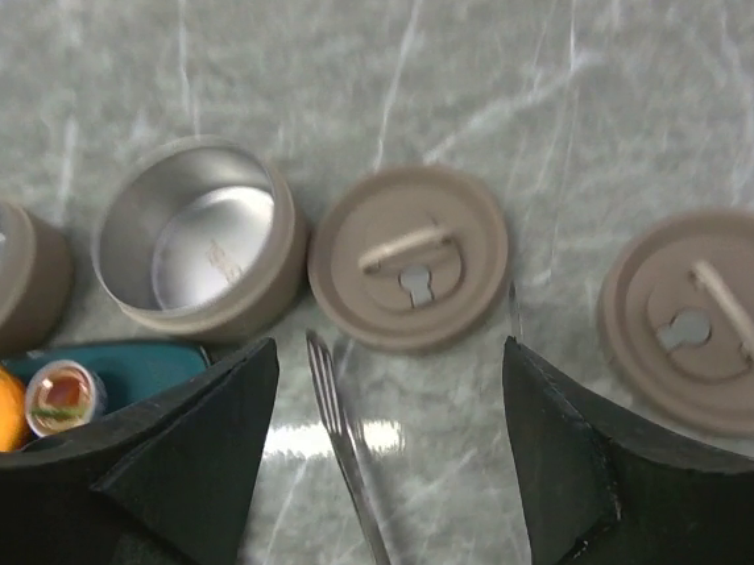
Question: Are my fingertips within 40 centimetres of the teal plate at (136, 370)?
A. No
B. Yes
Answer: B

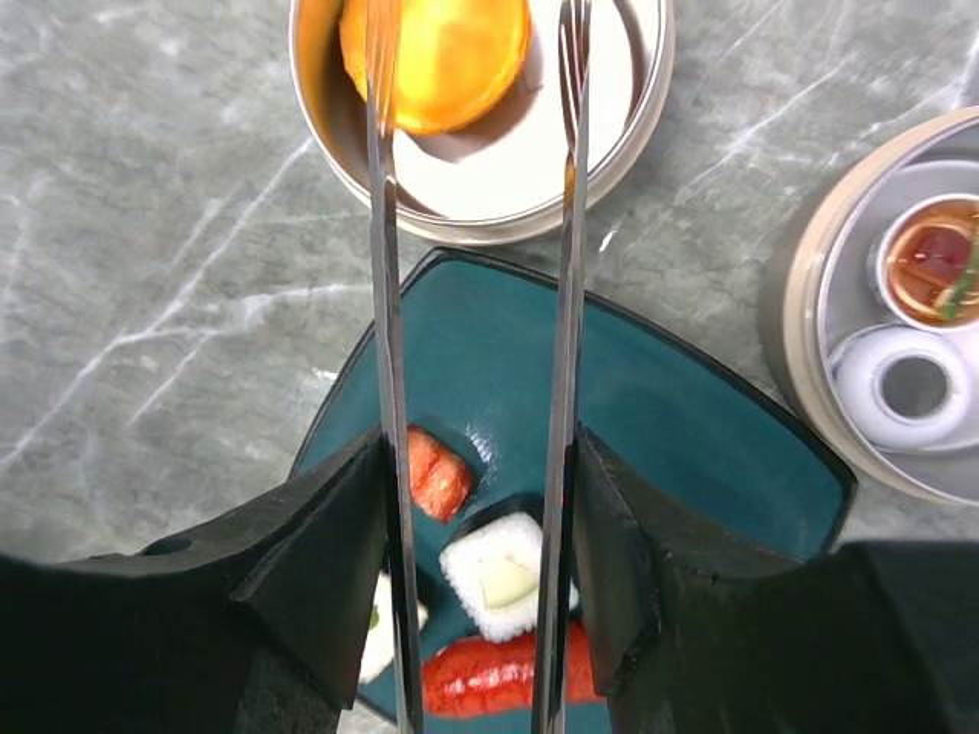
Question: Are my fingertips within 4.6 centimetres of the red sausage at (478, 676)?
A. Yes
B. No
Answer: B

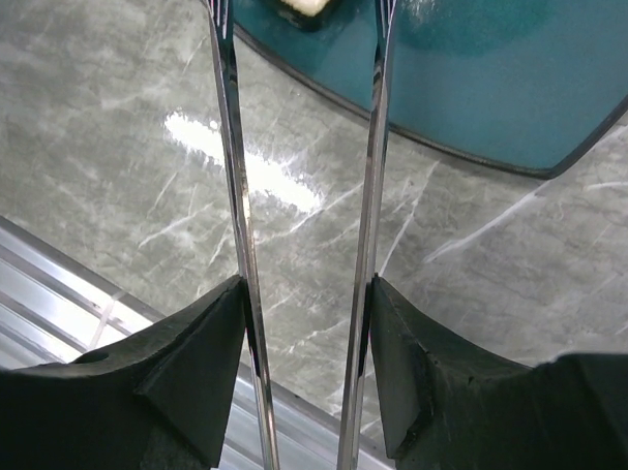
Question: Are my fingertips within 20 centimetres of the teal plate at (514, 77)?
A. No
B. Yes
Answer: B

